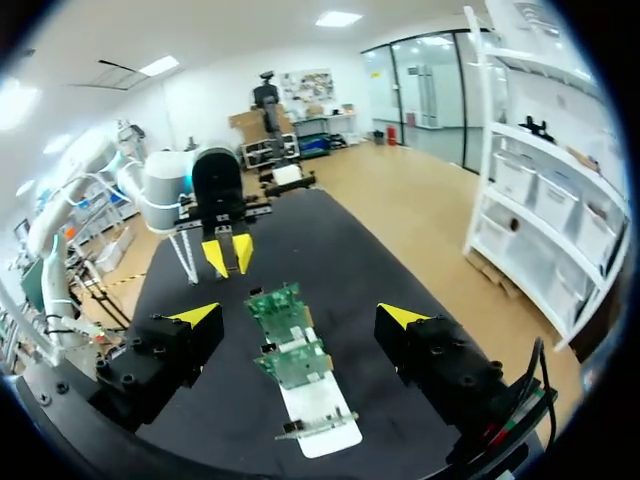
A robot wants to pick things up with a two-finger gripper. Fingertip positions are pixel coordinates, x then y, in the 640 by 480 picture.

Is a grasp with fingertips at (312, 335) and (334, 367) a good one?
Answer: Yes

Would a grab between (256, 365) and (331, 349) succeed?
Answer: Yes

